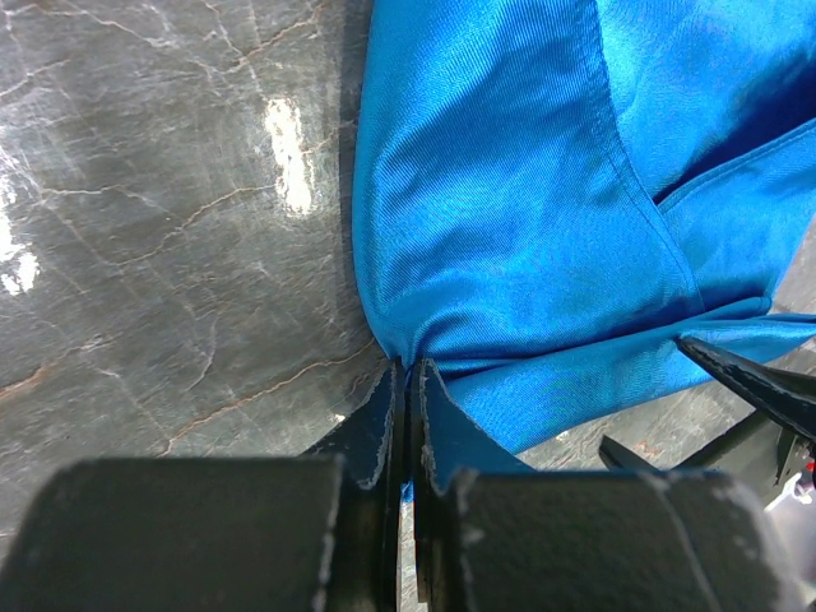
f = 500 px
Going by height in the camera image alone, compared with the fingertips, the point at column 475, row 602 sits lower.
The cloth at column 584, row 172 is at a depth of 15.9 cm.
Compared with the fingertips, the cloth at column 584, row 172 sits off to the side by 5.6 cm to the right.
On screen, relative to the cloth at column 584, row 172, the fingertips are lower.
